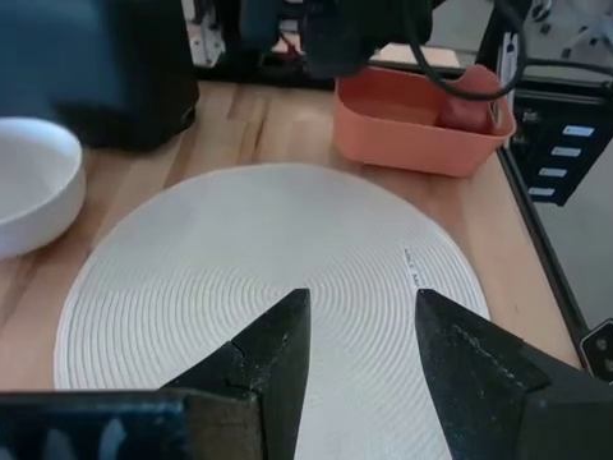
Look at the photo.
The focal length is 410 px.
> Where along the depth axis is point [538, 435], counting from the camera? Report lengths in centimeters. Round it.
About 5 cm from the camera.
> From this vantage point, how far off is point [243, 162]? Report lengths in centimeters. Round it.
Close to 49 cm.
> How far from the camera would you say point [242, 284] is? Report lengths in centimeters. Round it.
That's 38 cm.
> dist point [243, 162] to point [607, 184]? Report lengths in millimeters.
Looks like 2023 mm.
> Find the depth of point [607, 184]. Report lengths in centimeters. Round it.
The camera is 186 cm from point [607, 184].
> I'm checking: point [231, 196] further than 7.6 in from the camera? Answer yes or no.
Yes.
